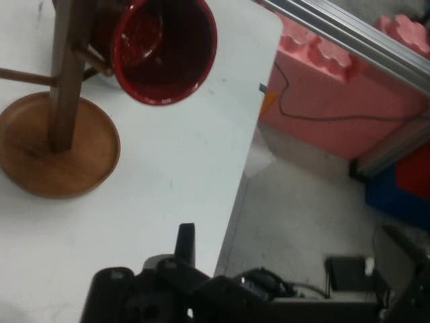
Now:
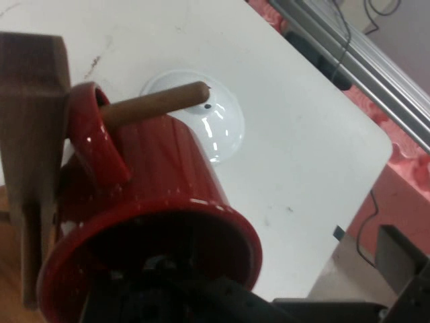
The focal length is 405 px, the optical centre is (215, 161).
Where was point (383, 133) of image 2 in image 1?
[274, 17]
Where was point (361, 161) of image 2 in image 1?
[263, 37]
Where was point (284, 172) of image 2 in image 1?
hidden
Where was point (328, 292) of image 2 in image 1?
[275, 176]
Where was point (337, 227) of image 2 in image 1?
[260, 84]
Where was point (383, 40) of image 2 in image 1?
out of view
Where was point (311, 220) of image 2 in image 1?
[241, 84]
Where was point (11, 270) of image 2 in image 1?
[48, 154]
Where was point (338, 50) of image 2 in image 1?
out of view
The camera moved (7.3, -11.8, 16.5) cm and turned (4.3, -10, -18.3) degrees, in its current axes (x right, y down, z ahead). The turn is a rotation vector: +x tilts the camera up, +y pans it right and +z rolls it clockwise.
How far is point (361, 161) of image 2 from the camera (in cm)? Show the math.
Match in image 1: (263, 37)
Lens distortion: small
With the camera's turn undone = (263, 37) rotated by (-4.3, 10, 18.3) degrees = (368, 98)
Shift in y = 98 - 161 = -63 px
Pixels from centre = 98 - 161 = -63 px
Depth = (focal length × move down - pixels from centre × move ahead) / shift = (405 × (-11.8) - (-63) × 16.5) / (-63) = (-4779 - (-1039.5)) / (-63) = -3739.5 / (-63) = 59.4 cm
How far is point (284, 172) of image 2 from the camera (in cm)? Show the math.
Match in image 1: hidden, so can't triangulate
Estimated depth ≈ 53.9 cm
